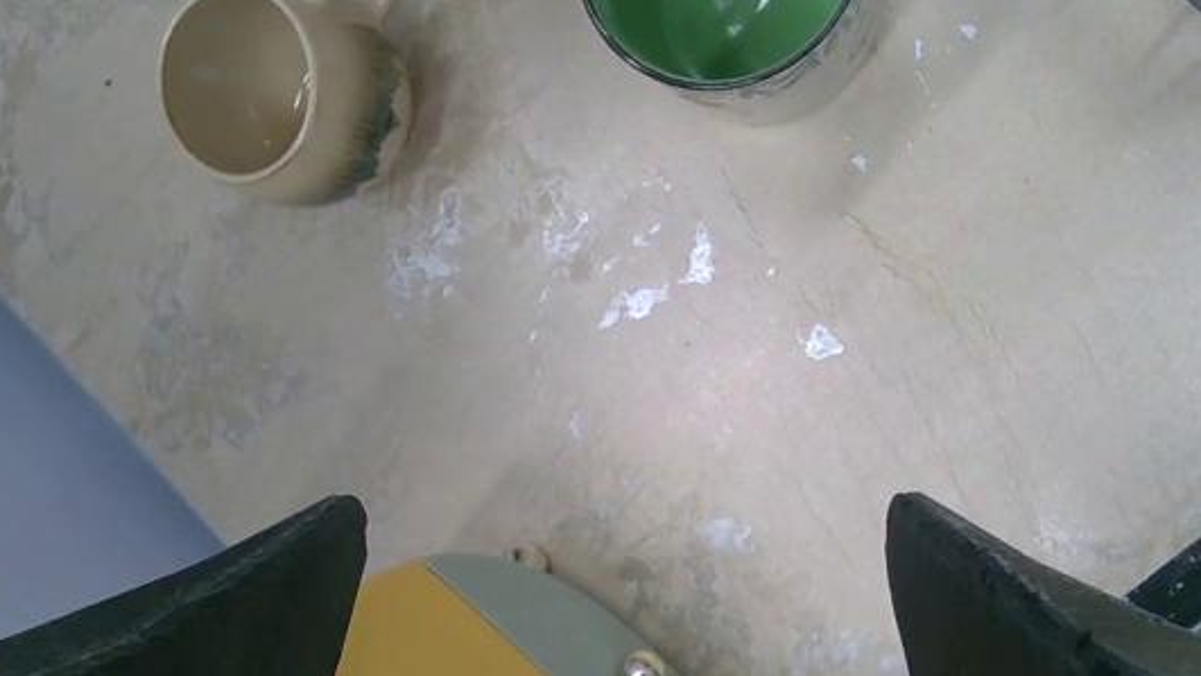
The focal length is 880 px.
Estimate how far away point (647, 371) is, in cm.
44.2
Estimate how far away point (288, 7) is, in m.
0.366
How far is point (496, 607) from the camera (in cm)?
38.7
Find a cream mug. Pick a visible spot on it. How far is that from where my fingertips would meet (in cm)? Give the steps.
Where the fingertips would meet: pixel (623, 513), depth ≈ 14.8 cm
Cream mug: pixel (286, 96), depth ≈ 43.6 cm
Forward = object depth - fingertip depth = 43.6 - 14.8 = 28.8 cm
Right of the fingertips ≈ -18.4 cm
Down from the fingertips ≈ -15.9 cm
Total distance = sqrt(forward^2 + right^2 + down^2) = sqrt(28.8^2 + (-18.4)^2 + (-15.9)^2) = 37.7 cm
